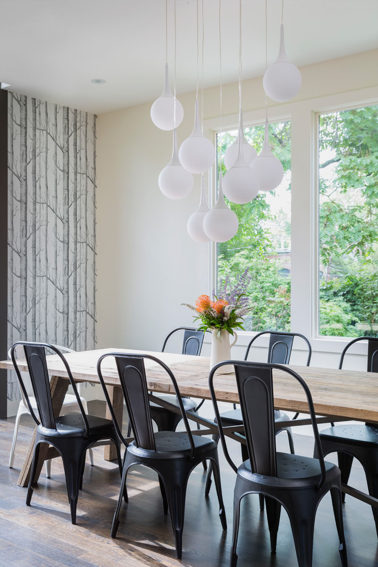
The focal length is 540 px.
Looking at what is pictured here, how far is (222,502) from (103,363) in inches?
40.0

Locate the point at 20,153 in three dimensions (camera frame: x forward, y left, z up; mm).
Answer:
(4848, 1518, 1170)

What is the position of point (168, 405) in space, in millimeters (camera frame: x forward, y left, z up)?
(2799, 104, -634)

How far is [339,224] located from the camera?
4.11 m

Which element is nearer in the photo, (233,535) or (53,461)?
(233,535)

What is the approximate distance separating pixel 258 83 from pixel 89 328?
2.85 meters

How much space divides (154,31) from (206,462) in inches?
111

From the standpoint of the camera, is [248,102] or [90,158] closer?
[248,102]

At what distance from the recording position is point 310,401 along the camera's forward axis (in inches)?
73.7

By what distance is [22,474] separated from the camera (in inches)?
123

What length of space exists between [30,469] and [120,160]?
10.6 ft

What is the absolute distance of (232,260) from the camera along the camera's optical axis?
185 inches

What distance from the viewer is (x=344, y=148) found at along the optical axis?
4.07 meters

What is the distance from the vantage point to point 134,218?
5.26 metres

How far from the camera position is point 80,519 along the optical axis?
104 inches

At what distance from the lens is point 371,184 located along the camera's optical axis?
396cm

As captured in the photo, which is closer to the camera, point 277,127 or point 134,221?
point 277,127

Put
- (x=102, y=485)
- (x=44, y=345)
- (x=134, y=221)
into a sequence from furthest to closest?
1. (x=134, y=221)
2. (x=102, y=485)
3. (x=44, y=345)

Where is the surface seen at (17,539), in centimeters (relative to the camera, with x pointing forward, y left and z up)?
(242, 77, -115)

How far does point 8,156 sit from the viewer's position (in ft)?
15.6

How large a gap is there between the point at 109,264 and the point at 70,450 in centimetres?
302

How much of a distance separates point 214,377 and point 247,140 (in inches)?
101

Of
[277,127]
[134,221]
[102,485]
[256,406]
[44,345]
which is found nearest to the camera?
[256,406]
